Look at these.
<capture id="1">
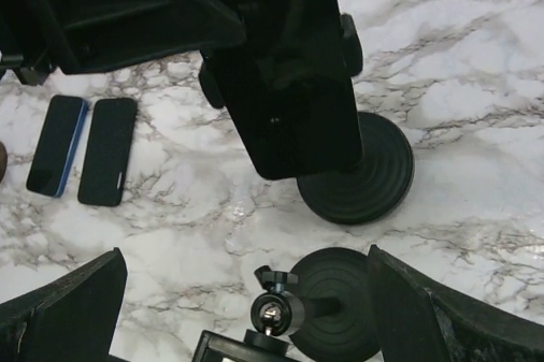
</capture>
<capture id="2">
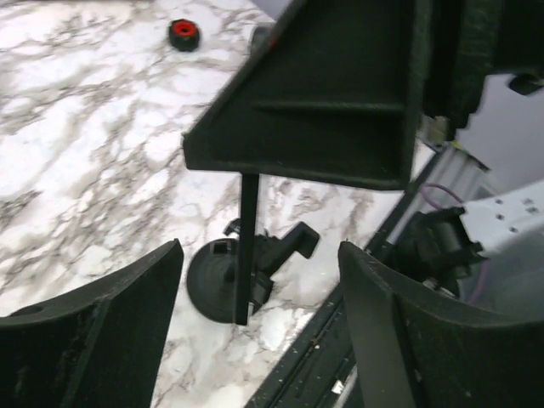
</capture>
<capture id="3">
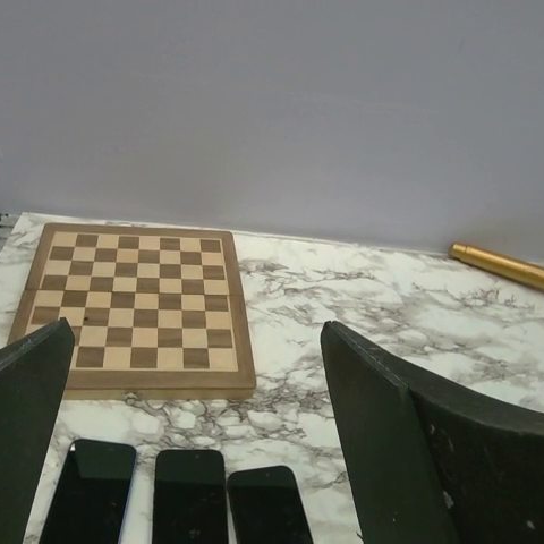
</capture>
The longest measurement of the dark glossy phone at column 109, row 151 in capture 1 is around 6 inches.
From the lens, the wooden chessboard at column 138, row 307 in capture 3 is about 23 inches away.
